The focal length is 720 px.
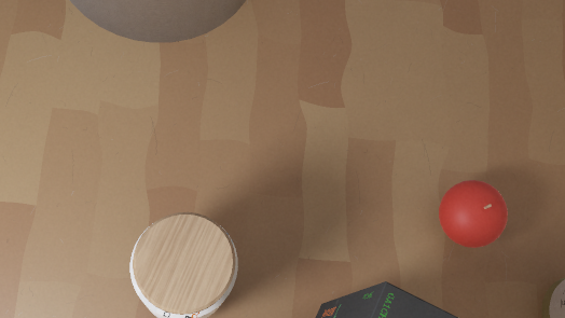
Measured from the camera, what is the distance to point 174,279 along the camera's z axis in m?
0.48

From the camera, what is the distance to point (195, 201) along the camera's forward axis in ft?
2.08

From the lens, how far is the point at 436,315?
0.42 meters

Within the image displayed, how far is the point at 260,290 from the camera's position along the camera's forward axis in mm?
620

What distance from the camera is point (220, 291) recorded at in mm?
479

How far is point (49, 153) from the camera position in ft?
2.06

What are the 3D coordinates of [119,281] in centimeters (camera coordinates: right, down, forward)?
(-13.5, 10.2, 60.7)

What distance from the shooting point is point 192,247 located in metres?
0.48

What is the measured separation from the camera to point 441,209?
0.63 m

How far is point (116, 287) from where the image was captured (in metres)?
0.60
